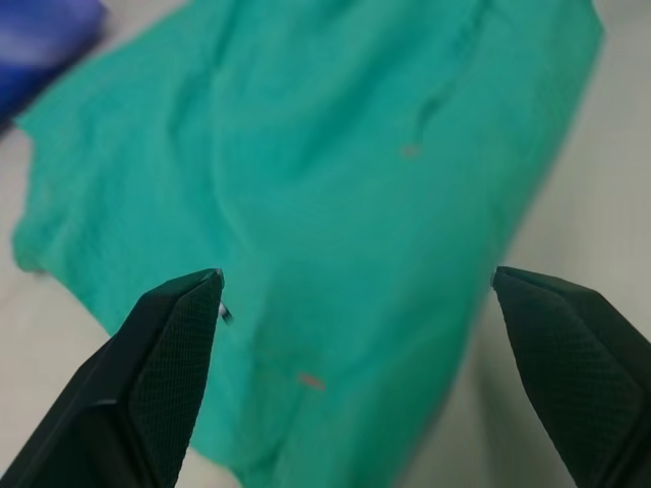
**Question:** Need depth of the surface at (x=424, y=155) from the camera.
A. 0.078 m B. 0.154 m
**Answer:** B.

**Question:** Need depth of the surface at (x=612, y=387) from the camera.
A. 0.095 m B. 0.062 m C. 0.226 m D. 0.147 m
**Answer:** B.

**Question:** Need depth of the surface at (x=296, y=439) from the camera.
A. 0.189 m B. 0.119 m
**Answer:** B.

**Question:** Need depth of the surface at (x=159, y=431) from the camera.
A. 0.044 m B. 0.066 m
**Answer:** B.

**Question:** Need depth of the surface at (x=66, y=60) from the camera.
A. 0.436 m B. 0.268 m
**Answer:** A.

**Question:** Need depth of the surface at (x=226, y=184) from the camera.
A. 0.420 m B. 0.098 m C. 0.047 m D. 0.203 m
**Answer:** D.

